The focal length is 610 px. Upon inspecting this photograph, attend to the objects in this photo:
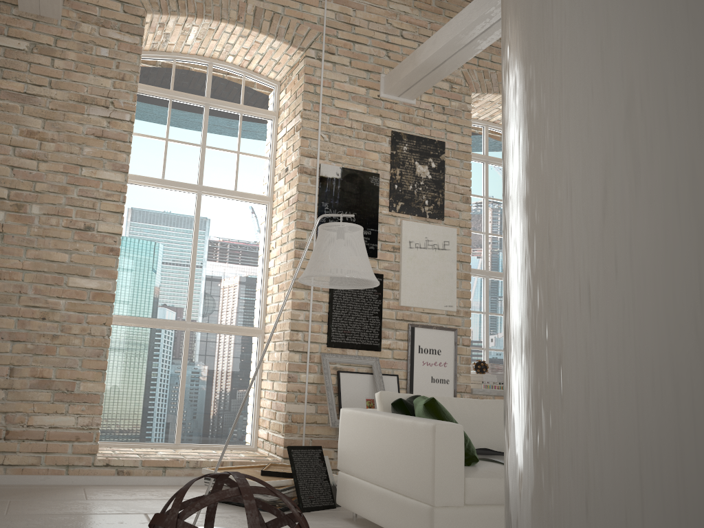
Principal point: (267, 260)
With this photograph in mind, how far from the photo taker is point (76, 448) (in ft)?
14.4

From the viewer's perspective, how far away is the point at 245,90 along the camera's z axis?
604cm

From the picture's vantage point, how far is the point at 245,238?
5.81 metres

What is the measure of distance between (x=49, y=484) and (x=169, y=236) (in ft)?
7.50

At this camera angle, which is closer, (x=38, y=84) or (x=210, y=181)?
(x=38, y=84)

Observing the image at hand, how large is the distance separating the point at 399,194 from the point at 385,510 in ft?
10.1

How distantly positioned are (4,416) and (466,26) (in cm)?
438

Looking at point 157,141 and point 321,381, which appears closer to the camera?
point 321,381

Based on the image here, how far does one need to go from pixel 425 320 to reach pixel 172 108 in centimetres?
305

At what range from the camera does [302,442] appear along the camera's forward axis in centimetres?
496

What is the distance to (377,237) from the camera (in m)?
5.45

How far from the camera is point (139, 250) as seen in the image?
546 centimetres

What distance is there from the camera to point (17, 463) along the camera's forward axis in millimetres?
4259

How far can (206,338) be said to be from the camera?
5.54 metres

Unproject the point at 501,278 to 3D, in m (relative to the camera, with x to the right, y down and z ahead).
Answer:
(2.55, 0.19, 6.69)

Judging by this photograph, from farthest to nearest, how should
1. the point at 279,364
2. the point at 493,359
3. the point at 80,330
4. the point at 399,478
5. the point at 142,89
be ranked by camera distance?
the point at 493,359, the point at 142,89, the point at 279,364, the point at 80,330, the point at 399,478

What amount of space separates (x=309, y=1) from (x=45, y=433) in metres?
4.30

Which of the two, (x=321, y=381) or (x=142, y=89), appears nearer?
(x=321, y=381)

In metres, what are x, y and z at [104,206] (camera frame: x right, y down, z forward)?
(-1.25, -0.42, 4.72)

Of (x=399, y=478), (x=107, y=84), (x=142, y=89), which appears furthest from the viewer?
(x=142, y=89)

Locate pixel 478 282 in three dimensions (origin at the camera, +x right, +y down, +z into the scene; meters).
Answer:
(2.28, 0.24, 6.61)

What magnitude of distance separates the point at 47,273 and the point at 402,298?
297 cm

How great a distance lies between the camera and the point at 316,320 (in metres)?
5.17
